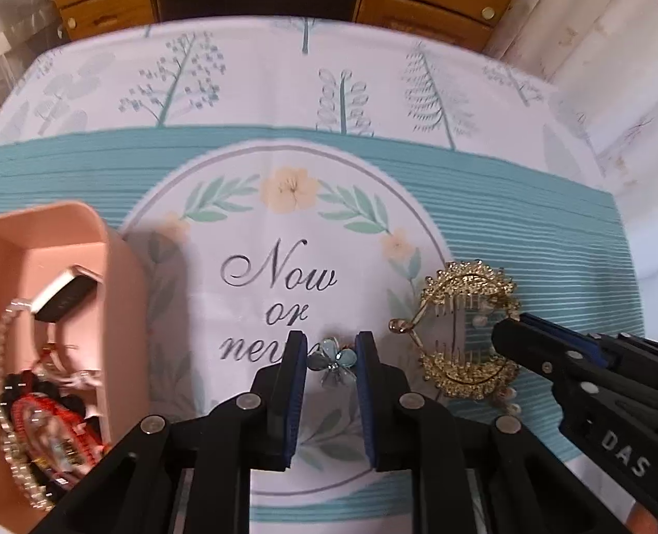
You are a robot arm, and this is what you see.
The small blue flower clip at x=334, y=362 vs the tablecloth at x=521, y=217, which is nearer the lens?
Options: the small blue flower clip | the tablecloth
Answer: the small blue flower clip
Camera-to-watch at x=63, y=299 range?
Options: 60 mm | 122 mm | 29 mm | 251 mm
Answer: 122 mm
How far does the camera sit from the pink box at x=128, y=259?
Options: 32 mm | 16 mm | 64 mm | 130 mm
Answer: 130 mm
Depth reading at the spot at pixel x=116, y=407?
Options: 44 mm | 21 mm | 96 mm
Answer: 96 mm
